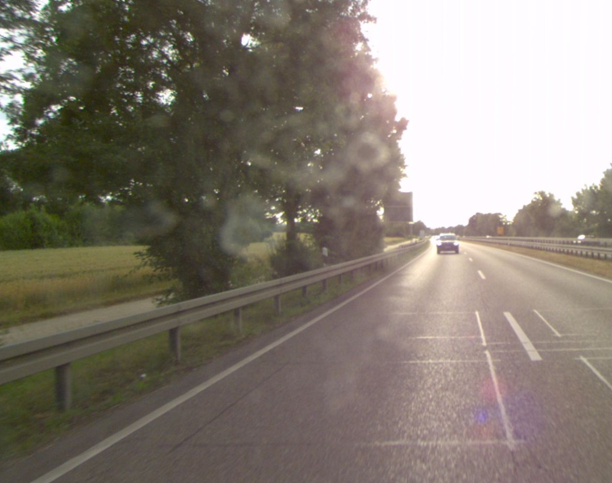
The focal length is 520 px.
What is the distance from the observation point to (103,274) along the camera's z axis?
2520cm

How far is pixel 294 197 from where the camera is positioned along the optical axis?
69.5ft

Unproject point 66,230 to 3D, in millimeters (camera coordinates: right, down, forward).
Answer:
(-20420, -1030, 55634)

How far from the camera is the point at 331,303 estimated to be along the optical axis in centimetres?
1356

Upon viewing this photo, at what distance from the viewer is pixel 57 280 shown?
22.8m

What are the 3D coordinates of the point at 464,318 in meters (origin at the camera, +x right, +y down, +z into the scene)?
(3.12, 1.53, 9.82)

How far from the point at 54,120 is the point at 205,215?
5319mm

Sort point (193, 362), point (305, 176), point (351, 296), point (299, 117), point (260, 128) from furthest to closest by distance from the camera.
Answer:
point (305, 176), point (299, 117), point (351, 296), point (260, 128), point (193, 362)

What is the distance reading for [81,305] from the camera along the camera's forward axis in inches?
839

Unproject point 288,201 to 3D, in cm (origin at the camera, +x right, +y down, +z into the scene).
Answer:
(-44, -176, 2388)

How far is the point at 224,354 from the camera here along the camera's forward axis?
27.7ft

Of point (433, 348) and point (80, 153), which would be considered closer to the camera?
point (433, 348)

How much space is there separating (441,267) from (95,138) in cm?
1629

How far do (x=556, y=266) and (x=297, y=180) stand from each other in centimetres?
1213

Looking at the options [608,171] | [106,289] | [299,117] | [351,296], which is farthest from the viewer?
[608,171]

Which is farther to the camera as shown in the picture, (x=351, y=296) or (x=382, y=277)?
(x=382, y=277)

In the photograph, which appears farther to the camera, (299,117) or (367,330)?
(299,117)

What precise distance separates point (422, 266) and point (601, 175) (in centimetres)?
4941

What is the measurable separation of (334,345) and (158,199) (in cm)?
595

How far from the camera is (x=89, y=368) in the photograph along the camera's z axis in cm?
602

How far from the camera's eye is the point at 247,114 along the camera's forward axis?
12.9 meters

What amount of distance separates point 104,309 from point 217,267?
30.3ft

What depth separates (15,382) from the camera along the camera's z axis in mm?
5287
